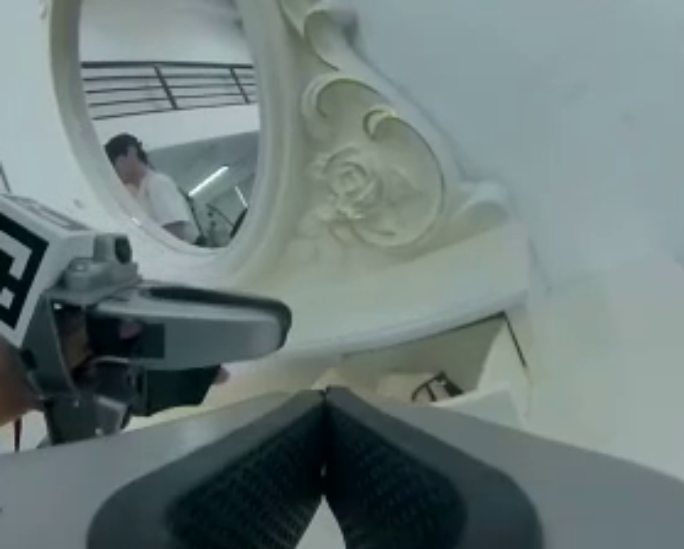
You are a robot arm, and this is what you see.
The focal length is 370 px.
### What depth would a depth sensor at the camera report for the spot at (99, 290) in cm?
19.2 centimetres.

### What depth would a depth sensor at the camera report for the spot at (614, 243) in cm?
30.8 centimetres.

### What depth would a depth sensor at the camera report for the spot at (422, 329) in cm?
23.9 centimetres.

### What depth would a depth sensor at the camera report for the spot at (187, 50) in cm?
43.4 centimetres.

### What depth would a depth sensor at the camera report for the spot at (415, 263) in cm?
35.7 centimetres.

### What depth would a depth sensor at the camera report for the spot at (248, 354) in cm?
20.7 centimetres.

